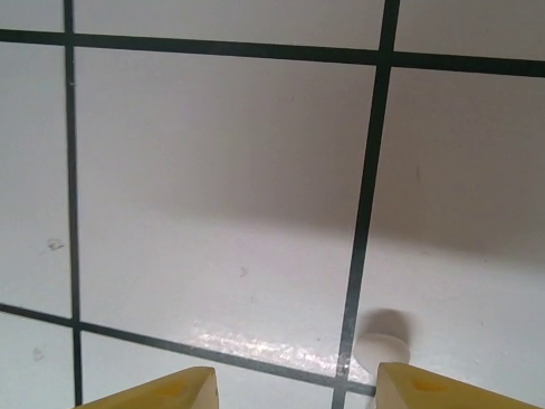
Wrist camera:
Prompt: how far away is the surface at <457, 170> from the surface at <147, 98>
In metres, please.
Response: 0.095 metres.

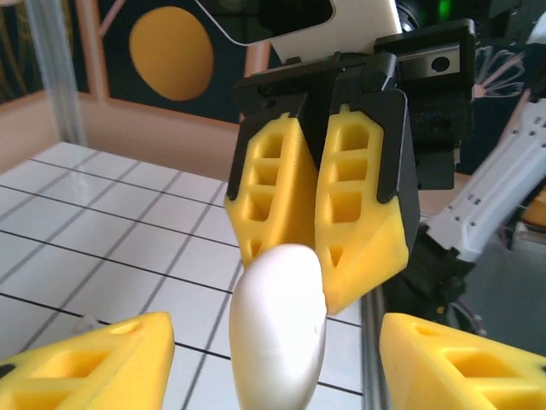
Prompt: how far away is the surface at <421, 98> from the surface at <492, 289>
In metres, please.
Response: 0.605 metres.

